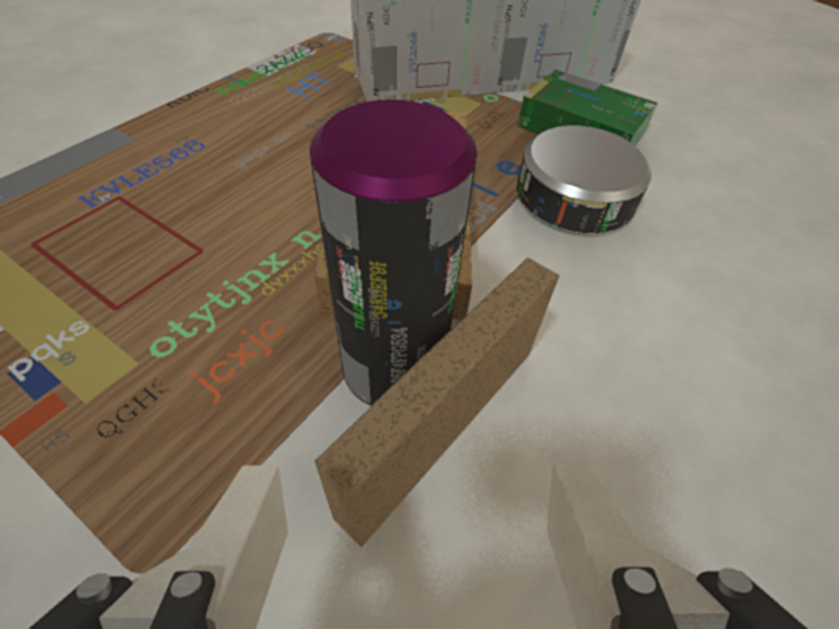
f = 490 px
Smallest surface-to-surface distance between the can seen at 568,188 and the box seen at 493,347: 101 millimetres
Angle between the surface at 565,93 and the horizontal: 0 deg
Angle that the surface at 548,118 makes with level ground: 90 deg
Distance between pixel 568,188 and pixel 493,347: 159 millimetres
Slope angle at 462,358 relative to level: 0 deg
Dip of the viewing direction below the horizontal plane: 51 deg
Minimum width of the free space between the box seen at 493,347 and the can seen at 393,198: 5 millimetres
